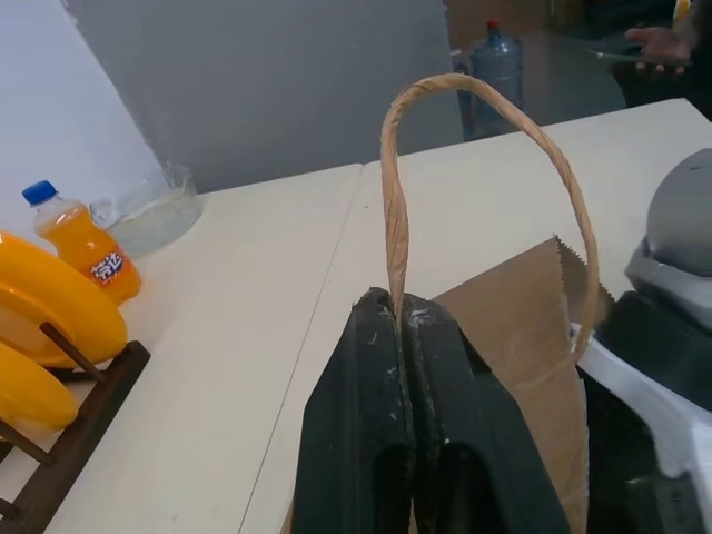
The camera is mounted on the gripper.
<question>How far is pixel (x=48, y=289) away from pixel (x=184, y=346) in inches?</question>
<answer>Around 5.3 inches, point to point.</answer>
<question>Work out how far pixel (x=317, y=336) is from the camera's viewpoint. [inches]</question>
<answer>About 15.2 inches.</answer>
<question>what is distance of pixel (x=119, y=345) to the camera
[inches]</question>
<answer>15.7 inches, roughly.</answer>
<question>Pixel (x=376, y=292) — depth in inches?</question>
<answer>Pixel (x=376, y=292) sits about 3.6 inches away.</answer>
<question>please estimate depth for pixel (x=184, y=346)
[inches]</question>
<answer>It's roughly 17.0 inches from the lens.</answer>
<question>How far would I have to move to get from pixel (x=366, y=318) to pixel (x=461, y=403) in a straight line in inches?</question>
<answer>Straight line: 1.0 inches.</answer>
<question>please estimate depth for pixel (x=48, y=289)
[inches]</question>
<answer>It's roughly 12.9 inches from the lens.</answer>
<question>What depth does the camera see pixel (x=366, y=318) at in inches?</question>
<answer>It's about 3.1 inches away.</answer>
